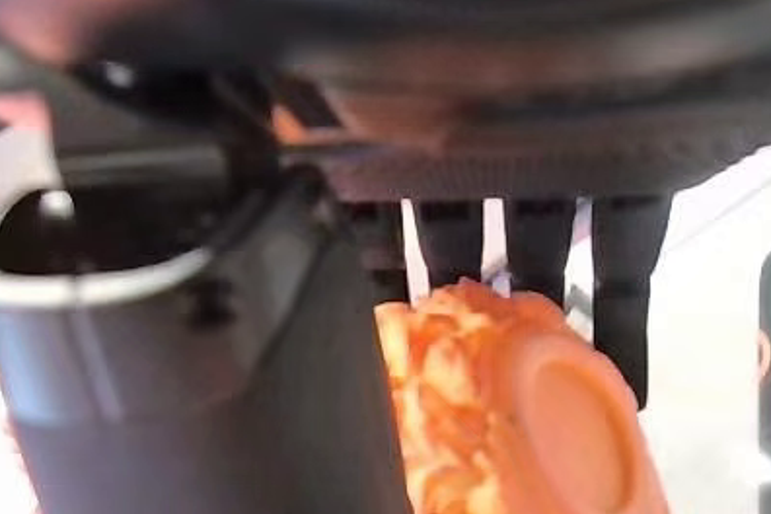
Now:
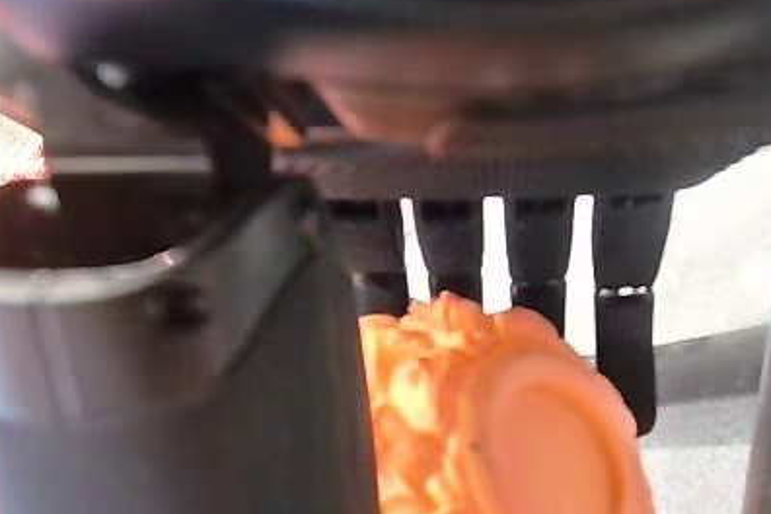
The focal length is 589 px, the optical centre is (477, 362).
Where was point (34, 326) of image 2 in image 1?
moved
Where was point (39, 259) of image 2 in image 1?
on the gripper
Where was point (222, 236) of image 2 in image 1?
on the gripper
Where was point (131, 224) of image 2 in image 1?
on the gripper
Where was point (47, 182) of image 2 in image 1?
on the gripper
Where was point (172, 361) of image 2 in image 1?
on the gripper
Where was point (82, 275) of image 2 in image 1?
on the gripper
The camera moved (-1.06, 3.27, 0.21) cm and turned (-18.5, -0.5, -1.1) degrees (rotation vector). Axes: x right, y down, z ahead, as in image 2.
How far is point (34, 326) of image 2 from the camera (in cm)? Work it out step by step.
Same point in image 1: it moved, so can't triangulate
Depth by eye ≈ 3.8 cm
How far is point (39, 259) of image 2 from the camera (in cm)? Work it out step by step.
Same point in image 1: it moves with the camera, so can't triangulate
Depth by eye ≈ 4.3 cm
